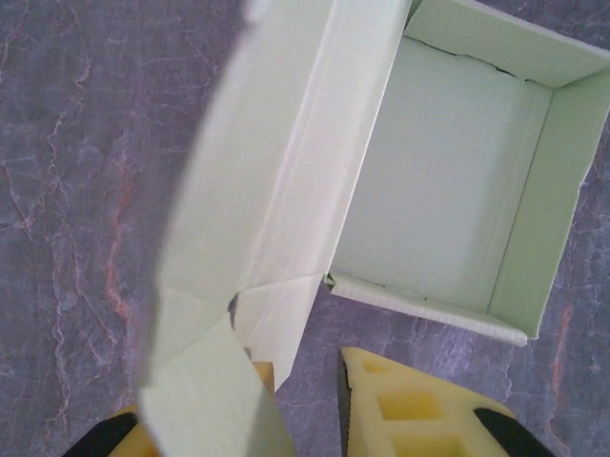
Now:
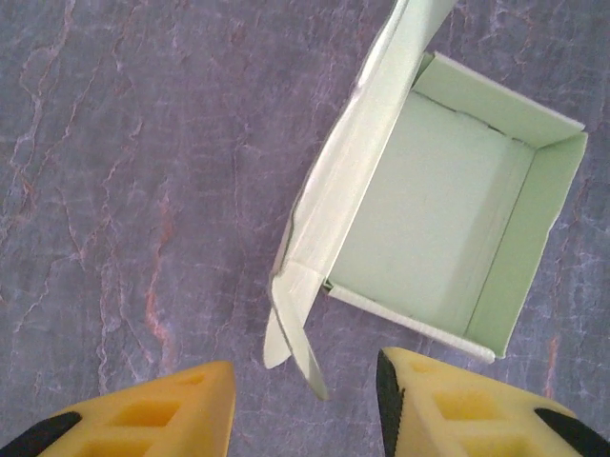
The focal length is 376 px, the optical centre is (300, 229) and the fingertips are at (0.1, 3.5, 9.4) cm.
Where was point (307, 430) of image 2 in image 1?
[291, 413]
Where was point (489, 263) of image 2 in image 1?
[508, 229]
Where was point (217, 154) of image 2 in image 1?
[182, 103]
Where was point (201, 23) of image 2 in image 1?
out of view
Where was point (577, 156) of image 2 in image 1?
[607, 93]
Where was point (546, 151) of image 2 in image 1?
[567, 91]
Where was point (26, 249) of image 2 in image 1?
out of view
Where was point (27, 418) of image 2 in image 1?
out of view
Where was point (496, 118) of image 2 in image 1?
[504, 58]
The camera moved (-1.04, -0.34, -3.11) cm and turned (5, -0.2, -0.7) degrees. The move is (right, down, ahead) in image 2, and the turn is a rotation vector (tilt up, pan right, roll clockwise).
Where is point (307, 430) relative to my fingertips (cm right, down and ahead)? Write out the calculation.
Match in image 1: (291, 413)
Lens distortion: small
Without the rotation = (291, 413) rotated by (-5, 0.2, 0.7) degrees = (289, 455)
Parallax in y = 455 − 430 = 25 px
Pixels from centre = 455 − 229 = 226 px
Depth = (focal length × move down − pixels from centre × move ahead) / parallax = (376 × (-0.34) − 226 × (-3.11)) / 25 = (-127.84 − (-702.86)) / 25 = 575.02 / 25 = 23.0 cm
Right of the camera = (x − centre x) × depth / focal length = (307 − 300) × 23.0 / 376 = 0.4 cm
Down from the camera = (y − centre y) × depth / focal length = (430 − 229) × 23.0 / 376 = 12.3 cm
From the fingertips = (right, down, depth) − fingertips = (0.4, 12.3, 23.0) − (0.1, 3.5, 9.4) = (0.3, 8.8, 13.6) cm
Between the fingers? no
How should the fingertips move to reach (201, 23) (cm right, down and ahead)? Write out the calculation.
Match in image 1: out of view, so can't triangulate
Depth ≈ 24.6 cm
Right of the camera = (x − centre x) × depth / focal length = (201 − 300) × 24.6 / 376 = -6.5 cm
Down from the camera = (y − centre y) × depth / focal length = (23 − 229) × 24.6 / 376 = -13.5 cm
From the fingertips = (right, down, depth) − fingertips = (-6.5, -13.5, 24.6) − (0.1, 3.5, 9.4) = (-6.6, -17.0, 15.2) cm
Between the fingers? no
